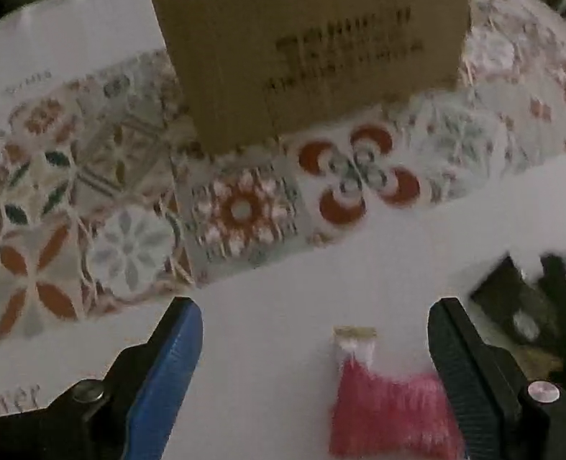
What's the distance from my viewpoint to the point at x=218, y=328?
Approx. 282 mm.
how far between the point at x=109, y=335 and the point at x=398, y=212
Approx. 222 mm.
Of the pink packet located at x=389, y=413 and the point at x=409, y=193, which lies nearer to the camera?
The pink packet located at x=389, y=413.
